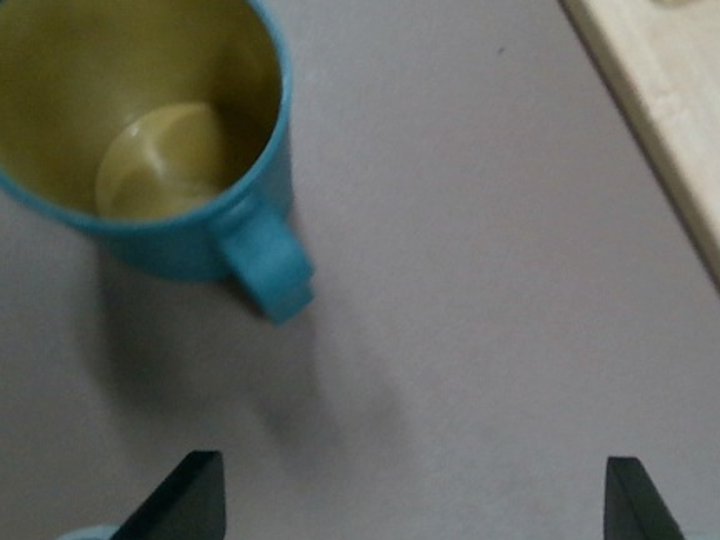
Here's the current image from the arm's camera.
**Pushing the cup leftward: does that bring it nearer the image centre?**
no

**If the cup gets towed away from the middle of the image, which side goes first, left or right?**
left

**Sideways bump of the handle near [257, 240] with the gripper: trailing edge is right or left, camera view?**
right

